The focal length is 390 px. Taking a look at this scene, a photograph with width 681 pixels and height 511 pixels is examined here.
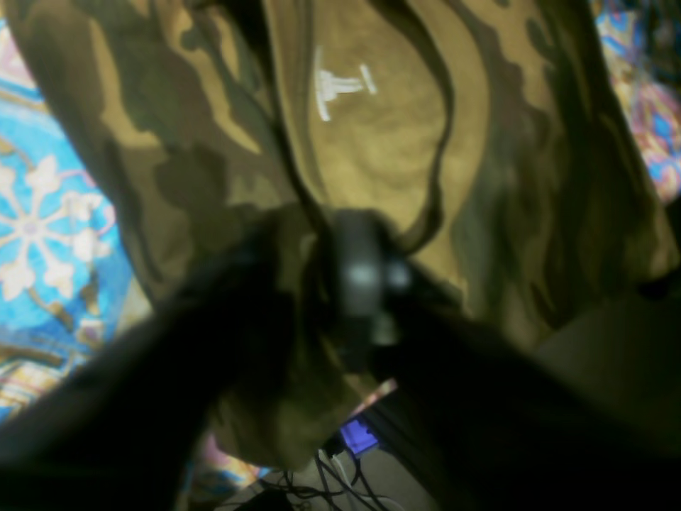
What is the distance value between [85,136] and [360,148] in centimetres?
11.7

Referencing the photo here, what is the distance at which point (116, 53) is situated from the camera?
0.503 feet

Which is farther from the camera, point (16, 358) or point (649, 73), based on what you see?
point (649, 73)

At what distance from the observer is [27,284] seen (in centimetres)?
16.1

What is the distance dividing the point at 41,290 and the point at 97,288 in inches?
0.88

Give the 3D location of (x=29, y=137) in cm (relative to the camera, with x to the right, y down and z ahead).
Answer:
(-13.6, -5.2, 16.1)

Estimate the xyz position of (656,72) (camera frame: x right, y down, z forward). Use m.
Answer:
(0.203, -0.118, 0.257)

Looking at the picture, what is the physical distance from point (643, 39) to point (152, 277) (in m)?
0.32

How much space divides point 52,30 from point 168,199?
0.09 m

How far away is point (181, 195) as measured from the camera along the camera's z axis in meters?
0.16

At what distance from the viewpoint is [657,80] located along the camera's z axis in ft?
0.84

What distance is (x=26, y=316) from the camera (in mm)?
160

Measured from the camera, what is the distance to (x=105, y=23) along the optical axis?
0.505 feet

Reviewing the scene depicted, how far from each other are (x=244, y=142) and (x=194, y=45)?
0.05 m

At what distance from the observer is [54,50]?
0.15 m

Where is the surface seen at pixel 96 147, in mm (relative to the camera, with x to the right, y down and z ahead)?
(-100, -44, 153)

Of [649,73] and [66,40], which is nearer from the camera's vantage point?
[66,40]

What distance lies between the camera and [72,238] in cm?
16.6

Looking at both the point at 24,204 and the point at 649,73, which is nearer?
the point at 24,204

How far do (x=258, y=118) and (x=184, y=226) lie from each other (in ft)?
0.19

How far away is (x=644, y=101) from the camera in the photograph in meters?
0.26
